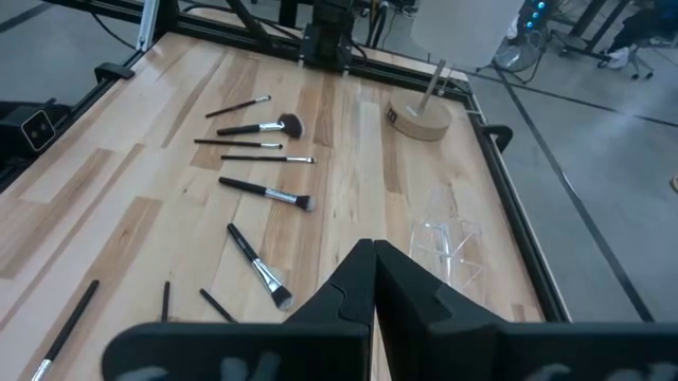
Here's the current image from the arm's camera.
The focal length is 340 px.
Compute the depth difference, the spot at (x=354, y=69) minus the spot at (x=149, y=115). [millimetres] No need to be exact.

253 millimetres

So how far away from us is the spot at (x=195, y=183) in this picture (millimetres)? No need to be exact.

492 millimetres

Need depth of the spot at (x=602, y=80) from the camera. [millimetres] No need to be exact.

3844 millimetres

camera-to-spot at (x=583, y=241) minus camera-to-spot at (x=619, y=314) (millimetres)? No need to be exact.

299 millimetres

